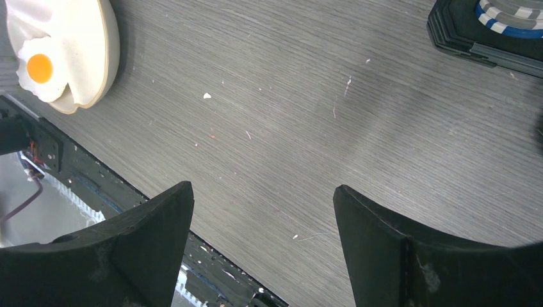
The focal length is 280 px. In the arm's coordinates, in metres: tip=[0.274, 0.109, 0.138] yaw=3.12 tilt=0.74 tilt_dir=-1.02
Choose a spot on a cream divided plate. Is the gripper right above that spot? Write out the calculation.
Cream divided plate: at (78, 22)
Spot straight below the gripper: (325, 142)
Offset right in the picture ~ -0.301 m
Offset up in the picture ~ 0.126 m
Picture right, in the arm's axes = (cos(yaw), sin(yaw)) = (cos(3.12), sin(3.12)) = (-1.000, 0.022)
Picture up, in the arm's axes = (-sin(yaw), cos(yaw)) = (-0.022, -1.000)
Move = offset right * picture right + offset up * picture up = -0.301 * (-1.000, 0.022) + 0.126 * (-0.022, -1.000) = (0.298, -0.133) m
New position = tip + move = (0.274, 0.109) + (0.298, -0.133) = (0.572, -0.024) m
Distance to move = sqrt(0.298**2 + (-0.133)**2) = 0.326 m
Lined up (within 0.02 m)? 0.326 >= 0.02, so no
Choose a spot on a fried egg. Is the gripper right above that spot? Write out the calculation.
Fried egg: at (42, 73)
Spot straight below the gripper: (325, 142)
Offset right in the picture ~ -0.394 m
Offset up in the picture ~ 0.066 m
Picture right, in the arm's axes = (cos(yaw), sin(yaw)) = (cos(3.12), sin(3.12)) = (-1.000, 0.022)
Picture up, in the arm's axes = (-sin(yaw), cos(yaw)) = (-0.022, -1.000)
Move = offset right * picture right + offset up * picture up = -0.394 * (-1.000, 0.022) + 0.066 * (-0.022, -1.000) = (0.393, -0.075) m
New position = tip + move = (0.274, 0.109) + (0.393, -0.075) = (0.667, 0.034) m
Distance to move = sqrt(0.393**2 + (-0.075)**2) = 0.400 m
Lined up (within 0.02 m)? 0.400 >= 0.02, so no
